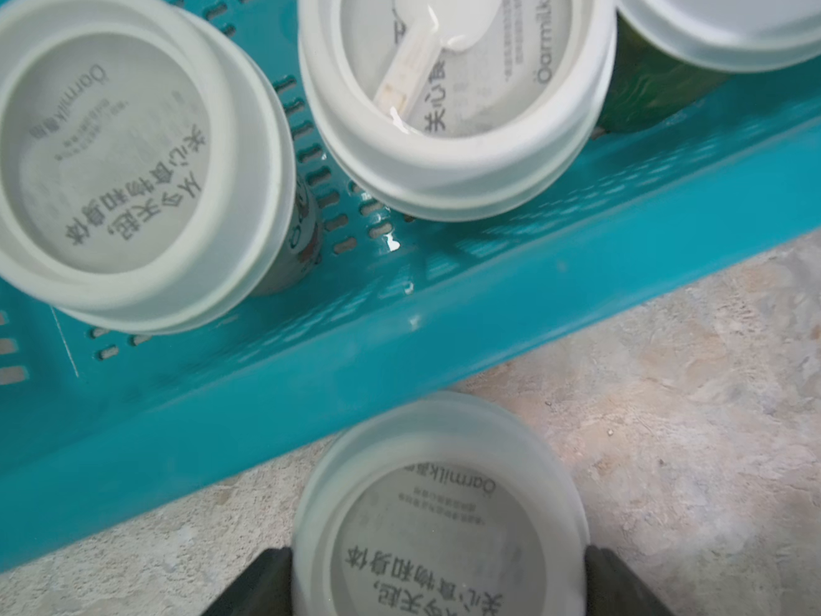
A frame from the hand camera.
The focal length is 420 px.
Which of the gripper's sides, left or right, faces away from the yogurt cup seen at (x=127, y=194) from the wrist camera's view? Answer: Right
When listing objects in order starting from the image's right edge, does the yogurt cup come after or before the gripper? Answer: After
